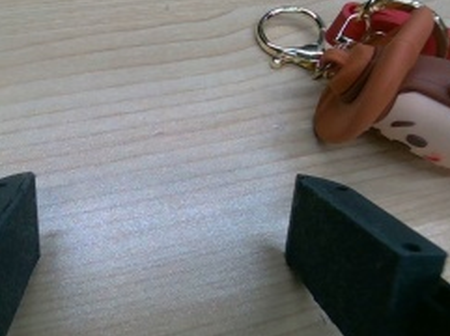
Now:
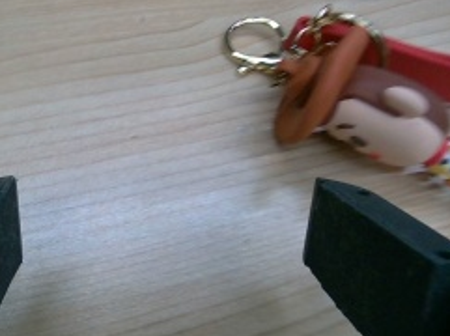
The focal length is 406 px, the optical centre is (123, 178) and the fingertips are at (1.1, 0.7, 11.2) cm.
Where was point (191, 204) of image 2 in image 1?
[224, 209]
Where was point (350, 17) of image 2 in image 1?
[407, 2]
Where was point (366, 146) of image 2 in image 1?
[426, 147]
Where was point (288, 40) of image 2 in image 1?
[331, 29]
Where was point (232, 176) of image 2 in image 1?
[268, 178]
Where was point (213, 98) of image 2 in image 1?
[246, 92]
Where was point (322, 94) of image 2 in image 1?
[381, 86]
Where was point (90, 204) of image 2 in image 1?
[111, 207]
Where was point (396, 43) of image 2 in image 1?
out of view
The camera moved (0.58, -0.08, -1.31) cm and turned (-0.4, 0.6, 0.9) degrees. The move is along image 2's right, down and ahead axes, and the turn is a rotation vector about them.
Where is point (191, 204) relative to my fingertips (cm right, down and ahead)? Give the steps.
In image 1: (224, 209)
Lens distortion: small
Without the rotation = (224, 209) rotated by (0.4, -0.6, -0.9) degrees = (220, 205)
Parallax in x = 220 - 191 = 29 px
Pixels from centre = 220 - 123 = 97 px
Depth = (focal length * move right - pixels from centre * move ahead) / parallax = (406 * 0.58 - 97 * (-1.31)) / 29 = (235.48 - (-127.07)) / 29 = 362.55 / 29 = 12.5 cm
Right of the camera = (x - centre x) * depth / focal length = (191 - 123) * 12.5 / 406 = 2.1 cm
Down from the camera = (y - centre y) * depth / focal length = (204 - 178) * 12.5 / 406 = 0.8 cm
Offset = (right, down, depth) - fingertips = (2.1, 0.8, 12.5) - (1.1, 0.7, 11.2) = (1.0, 0.1, 1.3) cm
Is that point where the fingertips would close? maybe
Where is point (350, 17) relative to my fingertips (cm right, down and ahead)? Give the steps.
In image 1: (407, 2)
Lens distortion: small
Without the rotation = (407, 2) rotated by (0.4, -0.6, -0.9) degrees = (399, -4)
Parallax in x = 399 - 350 = 49 px
Pixels from centre = 399 - 123 = 276 px
Depth = (focal length * move right - pixels from centre * move ahead) / parallax = (406 * 0.58 - 276 * (-1.31)) / 49 = (235.48 - (-361.56)) / 49 = 597.04 / 49 = 12.2 cm
Right of the camera = (x - centre x) * depth / focal length = (350 - 123) * 12.2 / 406 = 6.8 cm
Down from the camera = (y - centre y) * depth / focal length = (17 - 178) * 12.2 / 406 = -4.8 cm
Offset = (right, down, depth) - fingertips = (6.8, -4.8, 12.2) - (1.1, 0.7, 11.2) = (5.7, -5.5, 1.0) cm
Is that point where the fingertips would close? no
